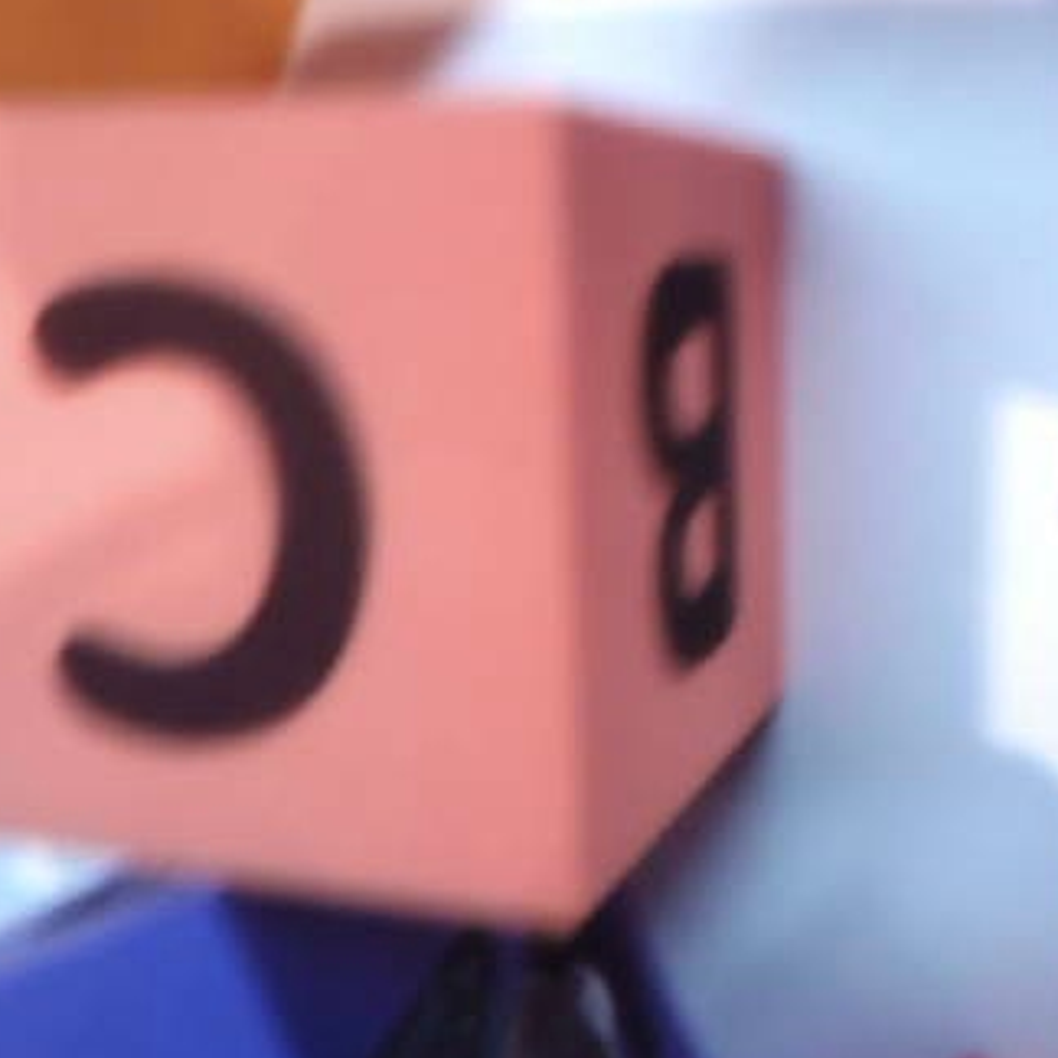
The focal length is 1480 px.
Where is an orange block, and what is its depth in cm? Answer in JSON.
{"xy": [341, 429], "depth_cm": 9.0}
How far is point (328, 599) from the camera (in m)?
0.09
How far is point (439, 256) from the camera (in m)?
0.09
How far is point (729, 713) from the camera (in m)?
0.12
